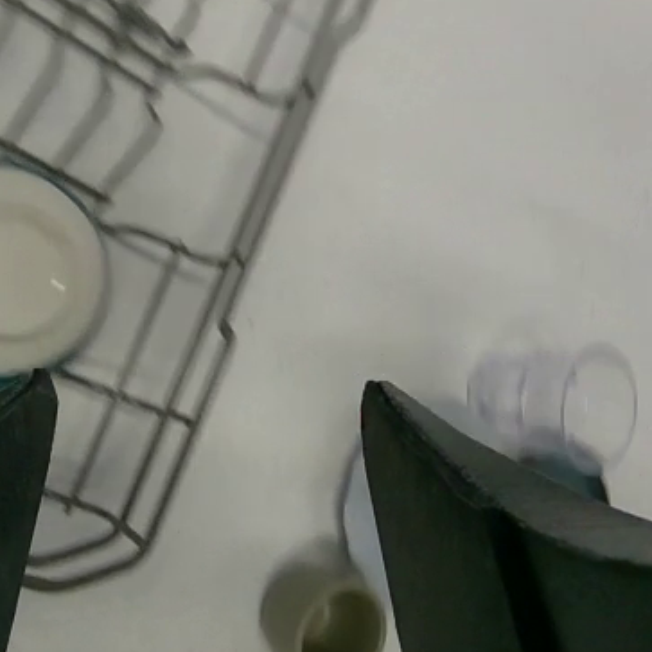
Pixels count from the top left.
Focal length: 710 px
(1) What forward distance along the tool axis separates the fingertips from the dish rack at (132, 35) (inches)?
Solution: About 11.5 inches.
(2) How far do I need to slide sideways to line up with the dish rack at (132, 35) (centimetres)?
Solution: 5.7 centimetres left.
